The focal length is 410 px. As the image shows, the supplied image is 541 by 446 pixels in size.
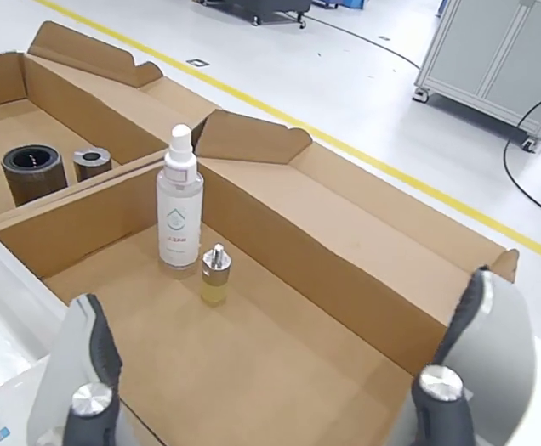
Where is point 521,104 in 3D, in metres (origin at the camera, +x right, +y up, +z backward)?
(1.585, 0.756, -2.614)

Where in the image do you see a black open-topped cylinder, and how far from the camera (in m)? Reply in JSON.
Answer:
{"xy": [31, 172], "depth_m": 0.381}

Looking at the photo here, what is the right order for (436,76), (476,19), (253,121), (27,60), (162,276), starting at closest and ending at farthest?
(162,276), (253,121), (27,60), (476,19), (436,76)

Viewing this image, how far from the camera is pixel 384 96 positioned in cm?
291.7

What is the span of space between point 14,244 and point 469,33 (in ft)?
9.94

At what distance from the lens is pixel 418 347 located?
1.119ft

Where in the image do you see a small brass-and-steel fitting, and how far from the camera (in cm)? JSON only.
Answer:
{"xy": [215, 275], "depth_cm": 35.9}

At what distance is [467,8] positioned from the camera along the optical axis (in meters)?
2.65

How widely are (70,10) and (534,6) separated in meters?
3.00

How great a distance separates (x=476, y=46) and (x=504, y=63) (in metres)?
0.21

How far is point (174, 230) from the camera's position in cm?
37.8

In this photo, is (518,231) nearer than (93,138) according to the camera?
No

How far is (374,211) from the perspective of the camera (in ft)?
1.84

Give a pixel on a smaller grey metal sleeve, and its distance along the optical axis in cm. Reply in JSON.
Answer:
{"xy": [91, 166], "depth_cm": 43.8}

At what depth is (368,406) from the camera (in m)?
0.32

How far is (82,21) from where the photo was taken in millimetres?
2887

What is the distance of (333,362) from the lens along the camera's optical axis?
0.35 meters

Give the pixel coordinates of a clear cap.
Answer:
[179,201]

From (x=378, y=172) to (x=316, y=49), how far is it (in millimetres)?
1870

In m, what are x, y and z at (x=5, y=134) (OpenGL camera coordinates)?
(-0.340, 0.112, -0.542)

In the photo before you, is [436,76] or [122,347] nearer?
[122,347]
